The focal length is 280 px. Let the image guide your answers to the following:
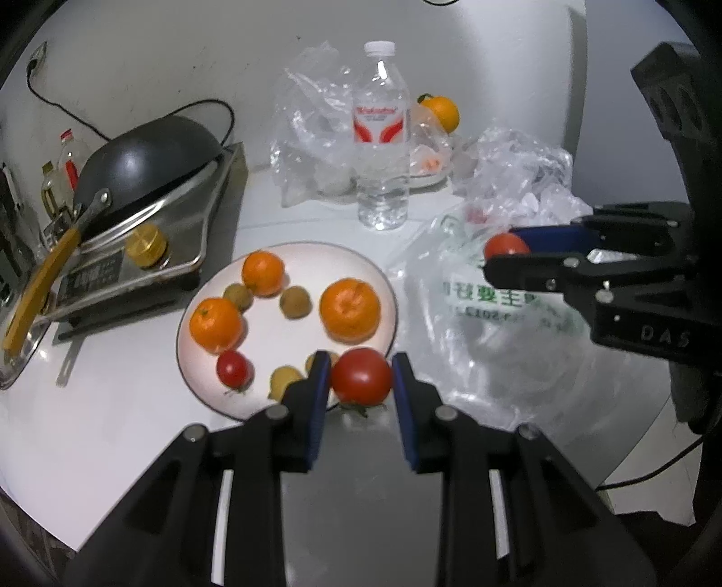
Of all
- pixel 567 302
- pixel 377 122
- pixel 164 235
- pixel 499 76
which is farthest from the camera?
pixel 499 76

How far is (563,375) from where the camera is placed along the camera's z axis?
0.565 ft

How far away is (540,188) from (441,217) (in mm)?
148

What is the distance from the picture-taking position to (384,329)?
7.66 inches

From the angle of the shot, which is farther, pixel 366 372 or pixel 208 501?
pixel 366 372

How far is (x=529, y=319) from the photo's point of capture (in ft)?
0.720

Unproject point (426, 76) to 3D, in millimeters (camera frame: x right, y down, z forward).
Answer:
(156, -501, 485)

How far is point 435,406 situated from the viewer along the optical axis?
83 millimetres

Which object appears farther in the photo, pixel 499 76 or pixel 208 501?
pixel 499 76

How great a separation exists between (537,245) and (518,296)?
5.02 inches

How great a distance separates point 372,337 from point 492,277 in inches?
3.99

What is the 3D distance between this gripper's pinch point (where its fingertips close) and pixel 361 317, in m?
0.059

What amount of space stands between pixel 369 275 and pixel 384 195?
4.80 inches

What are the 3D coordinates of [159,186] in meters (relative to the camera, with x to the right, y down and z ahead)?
(-0.262, -0.139, 0.275)

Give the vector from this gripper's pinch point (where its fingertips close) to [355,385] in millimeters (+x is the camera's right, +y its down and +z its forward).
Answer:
(-1, 3, -22)

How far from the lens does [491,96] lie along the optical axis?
532 mm

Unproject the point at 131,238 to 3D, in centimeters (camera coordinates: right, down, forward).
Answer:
(-20.5, -4.8, 18.3)

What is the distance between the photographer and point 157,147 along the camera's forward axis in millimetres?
270

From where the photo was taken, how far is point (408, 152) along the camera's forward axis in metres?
0.280

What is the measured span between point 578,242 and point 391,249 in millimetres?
209

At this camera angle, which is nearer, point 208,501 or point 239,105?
point 208,501

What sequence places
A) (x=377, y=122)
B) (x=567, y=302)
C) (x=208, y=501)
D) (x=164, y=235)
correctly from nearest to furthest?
(x=208, y=501) → (x=567, y=302) → (x=164, y=235) → (x=377, y=122)

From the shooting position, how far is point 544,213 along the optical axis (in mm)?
270

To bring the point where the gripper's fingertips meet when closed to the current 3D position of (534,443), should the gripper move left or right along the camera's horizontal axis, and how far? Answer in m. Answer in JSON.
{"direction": "right", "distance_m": 0.049}

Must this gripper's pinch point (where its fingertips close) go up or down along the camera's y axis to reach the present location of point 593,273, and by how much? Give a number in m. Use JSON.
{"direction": "up", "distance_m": 0.042}

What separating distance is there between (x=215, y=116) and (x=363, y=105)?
16.50 inches

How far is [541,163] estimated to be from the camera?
25.2 centimetres
